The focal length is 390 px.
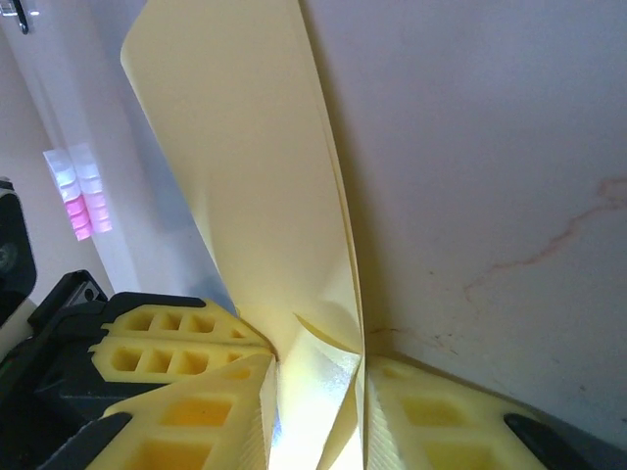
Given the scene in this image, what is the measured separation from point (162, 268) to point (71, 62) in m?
0.154

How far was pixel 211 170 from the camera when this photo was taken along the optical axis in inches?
5.09

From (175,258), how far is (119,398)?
11.3 centimetres

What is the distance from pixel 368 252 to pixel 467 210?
27mm

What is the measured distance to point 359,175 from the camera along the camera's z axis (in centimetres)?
7.7

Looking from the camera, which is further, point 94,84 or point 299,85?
point 94,84

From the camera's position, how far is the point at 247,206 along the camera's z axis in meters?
0.118

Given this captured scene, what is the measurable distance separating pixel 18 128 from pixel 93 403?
612 mm

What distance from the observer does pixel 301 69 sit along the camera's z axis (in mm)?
78

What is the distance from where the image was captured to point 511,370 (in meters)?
0.066

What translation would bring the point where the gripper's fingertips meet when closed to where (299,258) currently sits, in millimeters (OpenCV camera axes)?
(-5, -27, 10)

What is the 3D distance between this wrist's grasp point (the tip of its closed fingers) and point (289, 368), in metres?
0.042

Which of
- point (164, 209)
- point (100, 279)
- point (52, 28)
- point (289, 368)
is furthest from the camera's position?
point (100, 279)

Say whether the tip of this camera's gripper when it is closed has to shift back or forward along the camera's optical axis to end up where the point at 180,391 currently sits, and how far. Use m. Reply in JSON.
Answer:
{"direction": "back", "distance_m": 0.022}

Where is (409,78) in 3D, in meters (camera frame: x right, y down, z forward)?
(0.016, -0.025, 0.060)

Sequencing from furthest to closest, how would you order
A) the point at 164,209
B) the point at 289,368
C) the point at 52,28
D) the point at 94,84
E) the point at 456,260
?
the point at 52,28, the point at 94,84, the point at 164,209, the point at 289,368, the point at 456,260

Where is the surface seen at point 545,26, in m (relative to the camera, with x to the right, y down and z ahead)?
(0.027, -0.024, 0.044)

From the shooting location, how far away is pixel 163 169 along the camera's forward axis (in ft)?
0.602

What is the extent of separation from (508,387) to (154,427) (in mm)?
61

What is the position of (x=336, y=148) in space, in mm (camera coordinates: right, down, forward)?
(5, -18, 78)

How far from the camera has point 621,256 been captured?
4.7 centimetres

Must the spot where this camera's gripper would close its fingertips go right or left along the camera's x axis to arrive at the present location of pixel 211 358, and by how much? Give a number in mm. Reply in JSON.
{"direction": "left", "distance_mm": 38}

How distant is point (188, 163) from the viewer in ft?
0.470

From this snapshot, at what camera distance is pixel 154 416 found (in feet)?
0.209

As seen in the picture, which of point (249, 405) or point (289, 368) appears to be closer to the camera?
point (249, 405)

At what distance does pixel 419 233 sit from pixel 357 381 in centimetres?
4.2

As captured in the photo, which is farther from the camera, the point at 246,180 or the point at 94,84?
the point at 94,84
